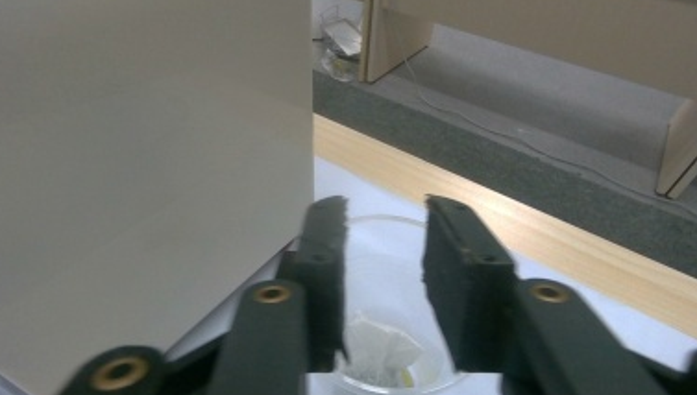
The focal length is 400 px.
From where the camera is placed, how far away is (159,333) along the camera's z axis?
182 mm

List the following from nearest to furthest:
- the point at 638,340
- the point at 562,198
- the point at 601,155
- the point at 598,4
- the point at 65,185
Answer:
1. the point at 65,185
2. the point at 638,340
3. the point at 598,4
4. the point at 562,198
5. the point at 601,155

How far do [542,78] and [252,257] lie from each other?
6.658ft

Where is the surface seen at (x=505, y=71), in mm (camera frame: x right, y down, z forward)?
(753, -607, 1924)

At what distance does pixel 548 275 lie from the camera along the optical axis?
26.1 centimetres

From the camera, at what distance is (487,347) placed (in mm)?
77

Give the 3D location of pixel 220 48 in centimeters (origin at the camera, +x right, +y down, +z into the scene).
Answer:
(-4.4, -5.1, 13.7)

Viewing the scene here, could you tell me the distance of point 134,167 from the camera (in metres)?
0.130

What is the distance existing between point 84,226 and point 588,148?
1.728 meters

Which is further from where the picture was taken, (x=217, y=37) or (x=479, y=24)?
(x=479, y=24)

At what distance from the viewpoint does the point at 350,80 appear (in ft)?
5.833

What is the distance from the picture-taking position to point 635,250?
118.3 centimetres

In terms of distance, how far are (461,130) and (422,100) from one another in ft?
0.774

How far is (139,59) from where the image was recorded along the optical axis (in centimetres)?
11.6

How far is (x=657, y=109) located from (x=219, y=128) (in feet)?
7.126

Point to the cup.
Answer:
[385,285]

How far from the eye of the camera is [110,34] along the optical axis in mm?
106

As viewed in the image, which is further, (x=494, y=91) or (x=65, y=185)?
(x=494, y=91)

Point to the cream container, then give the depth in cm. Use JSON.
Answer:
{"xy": [134, 146], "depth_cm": 12.7}
